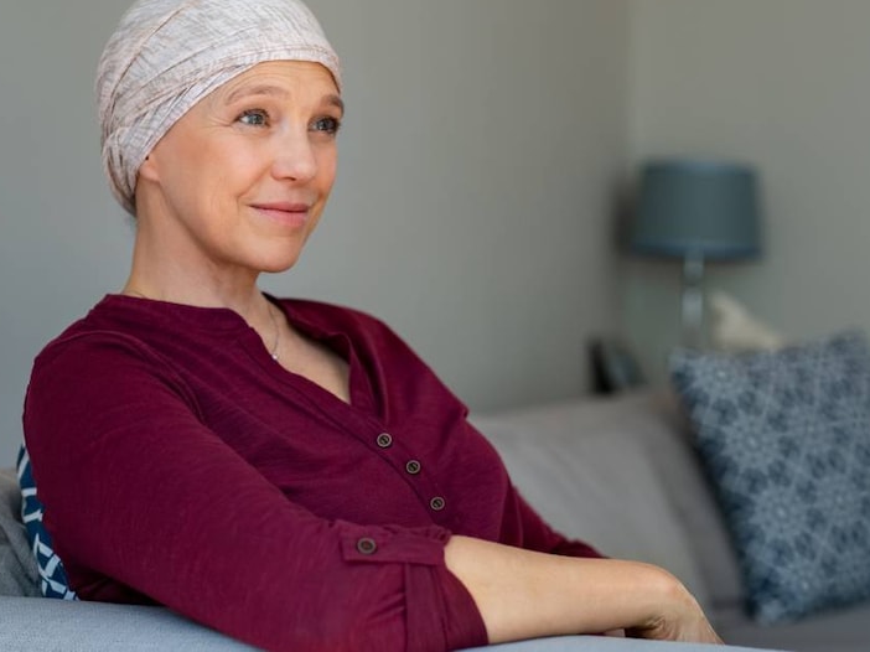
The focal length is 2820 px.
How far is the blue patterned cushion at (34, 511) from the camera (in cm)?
213.9
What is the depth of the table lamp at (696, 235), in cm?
496.8
